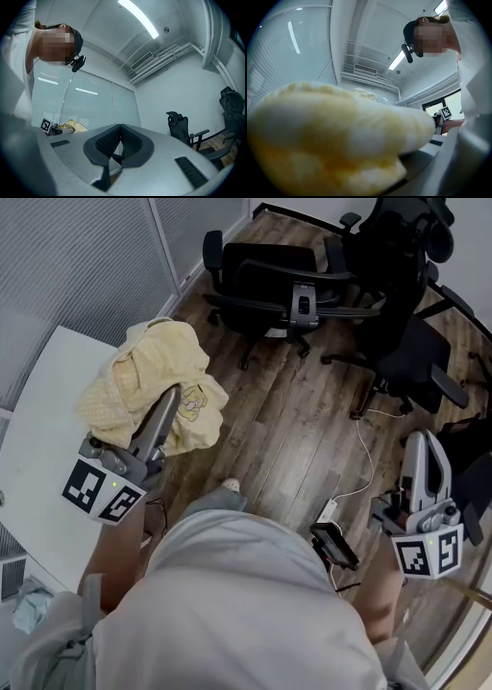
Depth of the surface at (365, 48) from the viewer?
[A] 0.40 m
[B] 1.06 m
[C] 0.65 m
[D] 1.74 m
[D] 1.74 m
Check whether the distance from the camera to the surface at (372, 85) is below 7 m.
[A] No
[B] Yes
[B] Yes
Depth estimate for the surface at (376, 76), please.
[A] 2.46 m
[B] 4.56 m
[A] 2.46 m
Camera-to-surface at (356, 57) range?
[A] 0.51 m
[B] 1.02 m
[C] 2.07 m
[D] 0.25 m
[C] 2.07 m
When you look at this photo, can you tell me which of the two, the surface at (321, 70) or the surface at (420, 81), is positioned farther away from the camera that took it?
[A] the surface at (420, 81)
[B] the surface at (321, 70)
[A] the surface at (420, 81)
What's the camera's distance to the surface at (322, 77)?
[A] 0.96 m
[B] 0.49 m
[A] 0.96 m
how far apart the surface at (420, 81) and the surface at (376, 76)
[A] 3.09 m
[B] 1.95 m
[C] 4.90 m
[B] 1.95 m
